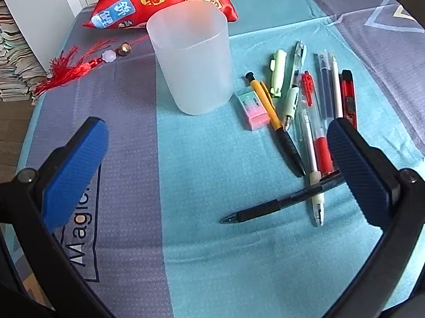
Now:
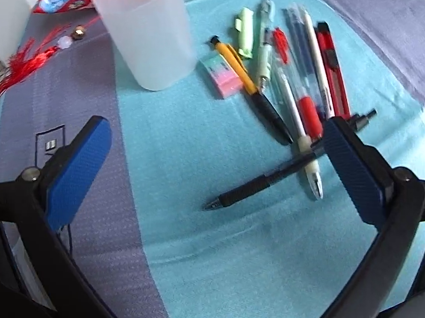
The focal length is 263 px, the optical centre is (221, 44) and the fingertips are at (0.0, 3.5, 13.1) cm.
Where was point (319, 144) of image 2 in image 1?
[327, 179]
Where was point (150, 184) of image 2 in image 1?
[178, 195]
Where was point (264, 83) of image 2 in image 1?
[288, 121]
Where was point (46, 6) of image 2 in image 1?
[96, 21]
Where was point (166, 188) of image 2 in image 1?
[192, 200]
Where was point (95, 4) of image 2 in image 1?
[148, 33]
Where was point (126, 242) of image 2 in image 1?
[148, 241]
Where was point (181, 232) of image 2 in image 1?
[198, 238]
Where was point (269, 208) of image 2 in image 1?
[276, 228]
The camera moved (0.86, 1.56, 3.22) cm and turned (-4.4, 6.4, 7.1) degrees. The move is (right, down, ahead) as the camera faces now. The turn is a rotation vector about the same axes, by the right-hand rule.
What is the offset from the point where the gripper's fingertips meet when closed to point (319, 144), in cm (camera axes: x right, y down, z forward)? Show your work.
Same point in image 1: (327, 179)
Lens distortion: too large to triangulate
Depth by eye ≈ 17.3 cm
Right of the camera ≈ 7.2 cm
Down from the camera ≈ 7.3 cm
From the fingertips = (right, down, depth) - fingertips = (7.2, 7.3, 17.3) - (0.0, 3.5, 13.1) = (7.2, 3.8, 4.2) cm
Is that point where the fingertips would close? no
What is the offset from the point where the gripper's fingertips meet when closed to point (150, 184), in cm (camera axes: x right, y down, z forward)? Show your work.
Same point in image 1: (178, 195)
Lens distortion: too large to triangulate
Depth by eye ≈ 17.4 cm
Right of the camera ≈ -5.4 cm
Down from the camera ≈ 10.6 cm
From the fingertips = (right, down, depth) - fingertips = (-5.4, 10.6, 17.4) - (0.0, 3.5, 13.1) = (-5.4, 7.1, 4.3) cm
Is that point where the fingertips would close? no
